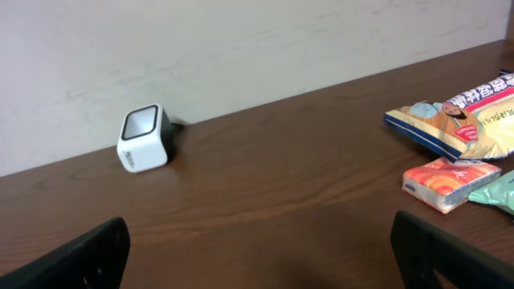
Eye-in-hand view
The sideways correction needed to align the end effector with the teal packet at [495, 193] is 9.2 inches to the right.
In camera coordinates, the teal packet at [495, 193] has a depth of 9.9 inches.
